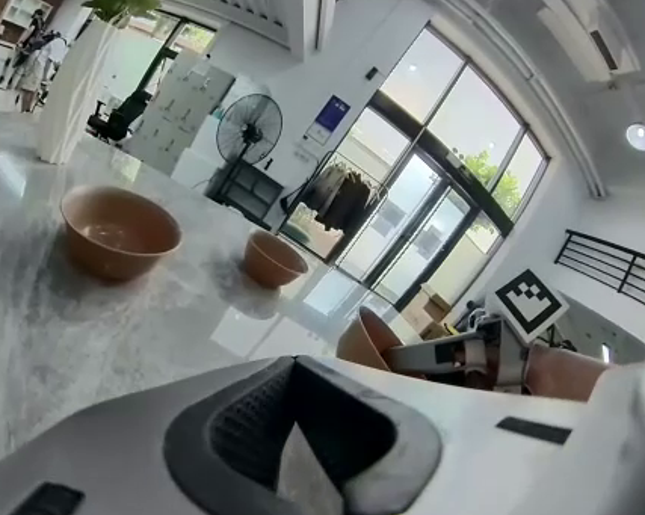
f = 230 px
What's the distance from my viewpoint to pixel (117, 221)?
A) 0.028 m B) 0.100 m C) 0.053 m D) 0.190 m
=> D
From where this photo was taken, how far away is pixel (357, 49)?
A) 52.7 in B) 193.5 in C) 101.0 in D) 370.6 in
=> C
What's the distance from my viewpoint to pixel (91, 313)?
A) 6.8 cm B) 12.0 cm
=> B
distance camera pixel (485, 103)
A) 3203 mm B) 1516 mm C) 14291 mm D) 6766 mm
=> A
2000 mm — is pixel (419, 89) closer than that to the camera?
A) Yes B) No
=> B
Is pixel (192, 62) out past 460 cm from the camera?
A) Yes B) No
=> B
